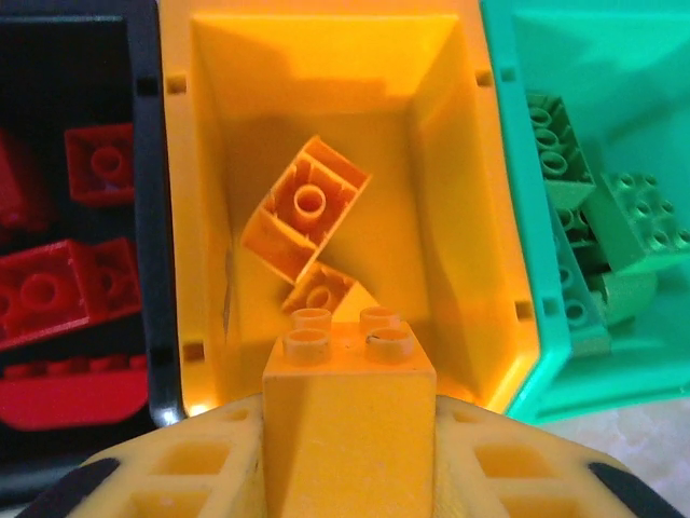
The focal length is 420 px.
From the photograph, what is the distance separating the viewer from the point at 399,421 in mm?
73

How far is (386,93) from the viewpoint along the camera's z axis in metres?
0.21

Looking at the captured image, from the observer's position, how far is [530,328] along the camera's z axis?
151 millimetres

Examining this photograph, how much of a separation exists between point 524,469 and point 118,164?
19.7 cm

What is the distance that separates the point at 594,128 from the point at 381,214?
141 mm

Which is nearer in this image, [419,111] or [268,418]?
[268,418]

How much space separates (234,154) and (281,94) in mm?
40

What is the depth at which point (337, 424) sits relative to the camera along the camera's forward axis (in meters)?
0.07

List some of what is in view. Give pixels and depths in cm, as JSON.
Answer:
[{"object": "yellow-orange lego", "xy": [348, 426], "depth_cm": 7.3}, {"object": "orange-yellow container", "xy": [454, 194], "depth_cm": 18.1}, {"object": "green container", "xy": [637, 65], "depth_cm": 20.7}, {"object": "black container", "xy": [146, 215], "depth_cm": 13.6}]

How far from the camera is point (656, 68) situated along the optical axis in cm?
20.6

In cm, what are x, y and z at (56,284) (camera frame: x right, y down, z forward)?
(-10.9, 1.0, 15.9)

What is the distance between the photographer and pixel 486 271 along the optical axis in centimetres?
16.2

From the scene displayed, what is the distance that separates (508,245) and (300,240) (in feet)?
0.27

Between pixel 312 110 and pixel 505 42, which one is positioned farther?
pixel 312 110

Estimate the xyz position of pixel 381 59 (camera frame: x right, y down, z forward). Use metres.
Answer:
(0.016, -0.086, 0.182)

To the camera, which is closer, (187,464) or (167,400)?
(187,464)

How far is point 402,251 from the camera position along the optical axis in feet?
0.74

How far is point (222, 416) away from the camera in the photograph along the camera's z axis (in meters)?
0.08
